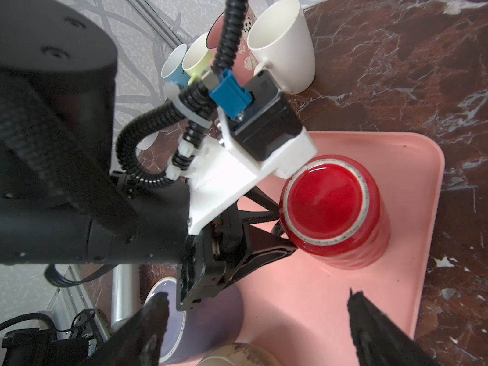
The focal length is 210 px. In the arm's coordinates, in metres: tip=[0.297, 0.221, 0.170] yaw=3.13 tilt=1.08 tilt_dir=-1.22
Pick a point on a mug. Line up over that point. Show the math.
Mug: at (335, 209)
Where the gripper would land: (338, 303)
Offset right in the image ≈ 0.029 m
Offset up in the image ≈ 0.059 m
Image right, in the arm's axes = (cos(yaw), sin(yaw)) = (cos(3.13), sin(3.13)) = (-1.000, 0.012)
Image up, in the arm's axes = (-sin(yaw), cos(yaw)) = (-0.012, -1.000)
Move = offset right × image right + offset up × image up = 0.029 × (-1.000, 0.012) + 0.059 × (-0.012, -1.000) = (-0.030, -0.059) m
Target = tip + move = (0.297, 0.221) + (-0.030, -0.059) = (0.267, 0.162) m
Distance to move = √((-0.030)² + (-0.059)²) = 0.066 m
Lined up before moving (within 0.02 m)? 0.066 ≥ 0.02, so no
